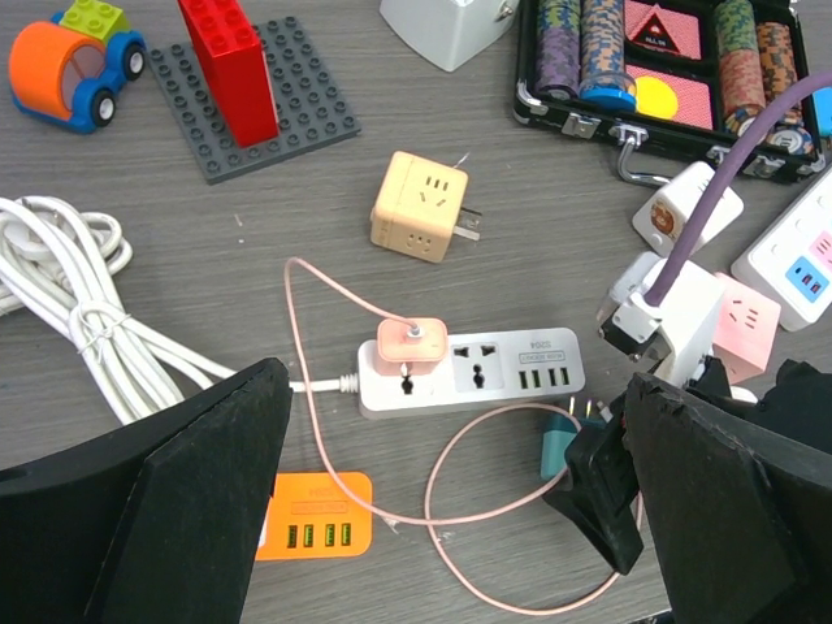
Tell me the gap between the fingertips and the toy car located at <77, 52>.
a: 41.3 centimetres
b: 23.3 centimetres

a

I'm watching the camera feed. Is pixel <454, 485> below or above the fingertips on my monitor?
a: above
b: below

b

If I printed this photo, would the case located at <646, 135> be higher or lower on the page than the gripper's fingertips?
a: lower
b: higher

b

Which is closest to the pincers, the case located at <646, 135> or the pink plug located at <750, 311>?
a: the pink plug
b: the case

a

